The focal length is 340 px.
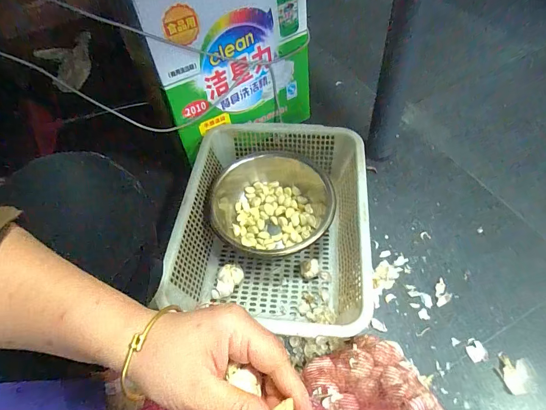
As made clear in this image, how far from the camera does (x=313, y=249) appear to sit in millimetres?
761

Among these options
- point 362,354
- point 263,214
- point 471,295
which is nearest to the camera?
point 362,354

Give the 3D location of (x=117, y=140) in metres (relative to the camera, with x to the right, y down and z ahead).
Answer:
(-0.355, -0.146, 0.765)

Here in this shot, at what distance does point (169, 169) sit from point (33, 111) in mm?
292

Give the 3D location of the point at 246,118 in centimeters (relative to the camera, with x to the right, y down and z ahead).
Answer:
(-6.9, -22.1, 85.6)

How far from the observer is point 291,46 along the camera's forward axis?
79.9cm

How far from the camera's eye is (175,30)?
649mm

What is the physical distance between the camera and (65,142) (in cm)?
72.8

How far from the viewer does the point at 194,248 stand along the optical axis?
697mm

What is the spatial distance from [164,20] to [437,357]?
811 millimetres

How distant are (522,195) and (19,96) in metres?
1.131

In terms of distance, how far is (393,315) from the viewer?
2.194 feet

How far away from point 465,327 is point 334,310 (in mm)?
250

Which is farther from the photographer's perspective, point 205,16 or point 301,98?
point 301,98

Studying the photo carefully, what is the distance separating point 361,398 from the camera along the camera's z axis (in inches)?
19.93

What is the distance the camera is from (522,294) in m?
0.678

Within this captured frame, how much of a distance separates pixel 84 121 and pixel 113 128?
0.189 feet

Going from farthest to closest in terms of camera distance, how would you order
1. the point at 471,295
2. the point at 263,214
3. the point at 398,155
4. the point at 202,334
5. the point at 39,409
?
the point at 398,155 > the point at 263,214 > the point at 471,295 > the point at 39,409 > the point at 202,334

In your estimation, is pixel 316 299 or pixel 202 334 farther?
pixel 316 299

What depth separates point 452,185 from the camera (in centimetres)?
85.7

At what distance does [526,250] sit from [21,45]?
1.061 m

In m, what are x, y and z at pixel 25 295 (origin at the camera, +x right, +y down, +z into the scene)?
(-0.177, 0.064, 0.240)

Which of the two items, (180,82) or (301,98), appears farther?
(301,98)
